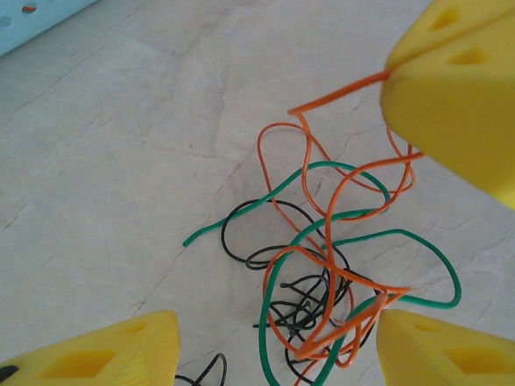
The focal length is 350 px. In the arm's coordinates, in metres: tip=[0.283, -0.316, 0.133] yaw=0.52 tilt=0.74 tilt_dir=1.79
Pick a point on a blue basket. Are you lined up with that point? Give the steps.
Blue basket: at (30, 9)
Where the gripper would land, going straight down: (226, 305)
Gap right in the image ≈ -0.110 m
Gap up in the image ≈ 0.152 m
Image right, in the arm's axes = (cos(yaw), sin(yaw)) = (cos(0.52), sin(0.52)) = (0.868, 0.497)
Image up, in the arm's axes = (-sin(yaw), cos(yaw)) = (-0.497, 0.868)
Move = gap right × image right + gap up × image up = -0.110 × (0.868, 0.497) + 0.152 × (-0.497, 0.868) = (-0.171, 0.077) m
Goal = tip + move = (0.283, -0.316) + (-0.171, 0.077) = (0.112, -0.239) m
Length of the move = √((-0.171)² + 0.077²) = 0.188 m
Lined up (within 0.02 m)? 0.188 ≥ 0.02, so no
